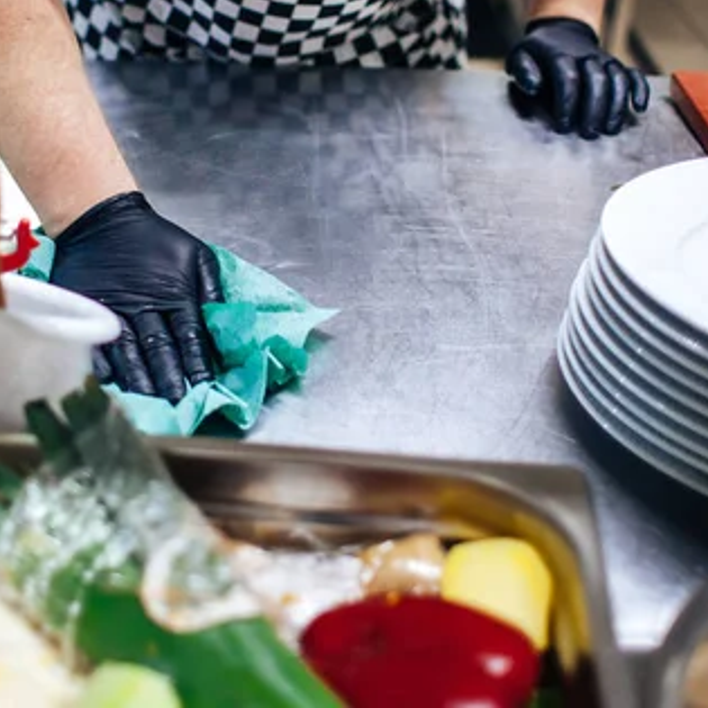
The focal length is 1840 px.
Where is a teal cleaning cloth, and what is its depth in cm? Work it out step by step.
Position in the image: (239, 342)
Endpoints: (23, 275), (336, 313)
Span in the image = sqrt((336 - 23)**2 + (313 - 275)**2) = 315 px
Real span ~ 22.8 cm
Depth = focal length * real span / span in the image = 1840 * 22.8 / 315 = 133.2 cm
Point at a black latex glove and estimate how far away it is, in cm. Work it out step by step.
Position in the image: (142, 293)
Endpoints: (104, 201), (185, 394)
Span in the image = sqrt((185 - 104)**2 + (394 - 201)**2) = 209 px
Real span ~ 16.0 cm
Depth = focal length * real span / span in the image = 1840 * 16.0 / 209 = 140.9 cm
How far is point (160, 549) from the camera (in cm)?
96.5
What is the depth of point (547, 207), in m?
1.647
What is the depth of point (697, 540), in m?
1.216
